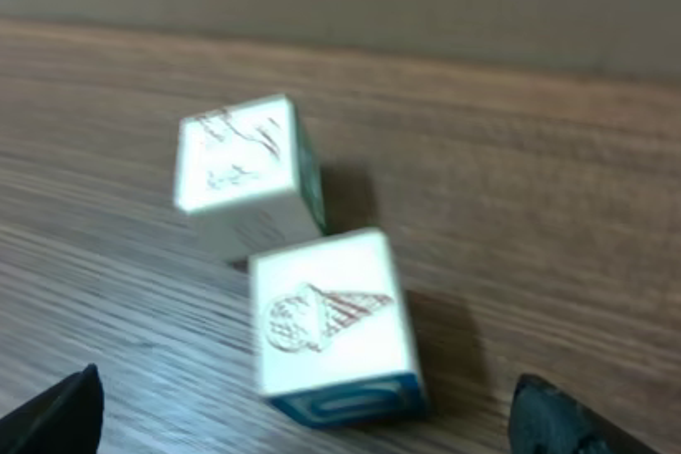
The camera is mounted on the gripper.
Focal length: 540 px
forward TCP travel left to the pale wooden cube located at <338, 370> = 0.2 in
